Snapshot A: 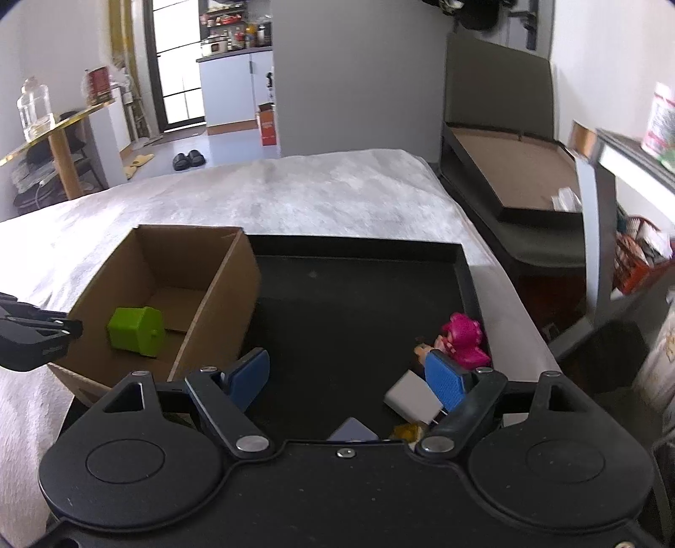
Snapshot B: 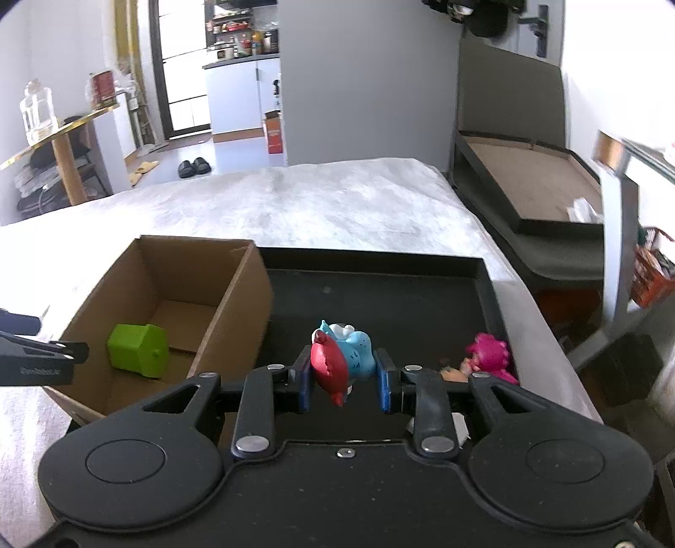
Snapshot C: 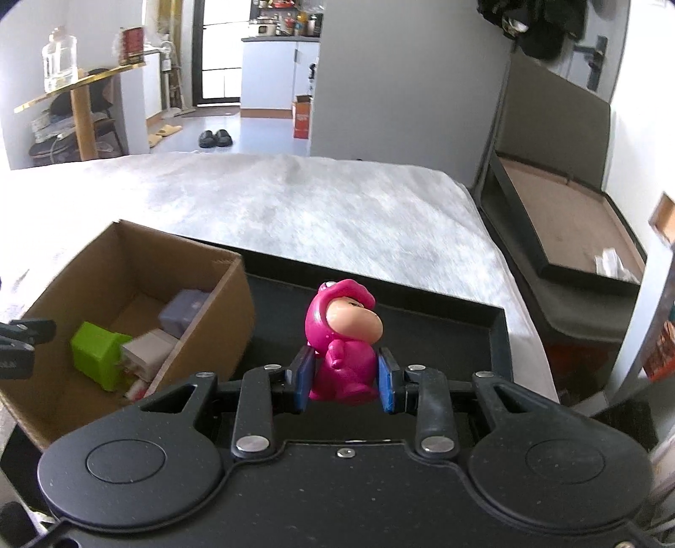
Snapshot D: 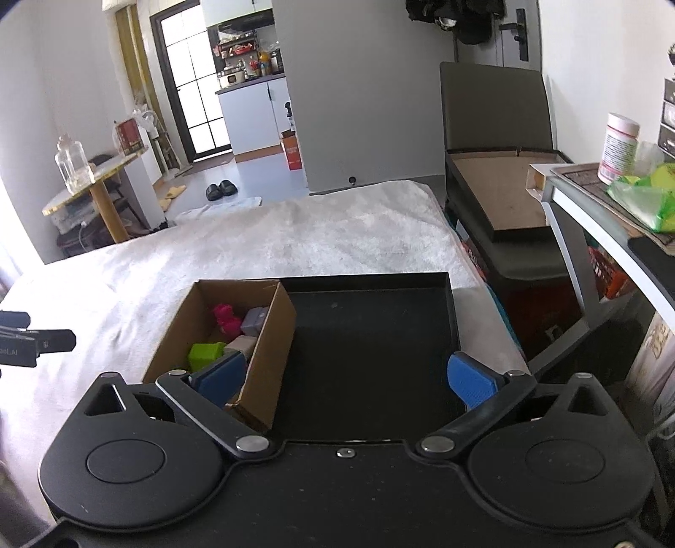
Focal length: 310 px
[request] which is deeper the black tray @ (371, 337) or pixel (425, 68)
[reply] pixel (425, 68)
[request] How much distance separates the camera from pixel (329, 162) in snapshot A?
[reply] roughly 652 mm
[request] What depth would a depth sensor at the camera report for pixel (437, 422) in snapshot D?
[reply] roughly 333 mm
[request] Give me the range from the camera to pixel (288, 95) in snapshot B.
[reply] roughly 1312 mm
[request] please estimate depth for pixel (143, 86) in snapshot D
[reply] roughly 2279 mm
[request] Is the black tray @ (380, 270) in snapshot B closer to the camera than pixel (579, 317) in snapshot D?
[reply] yes
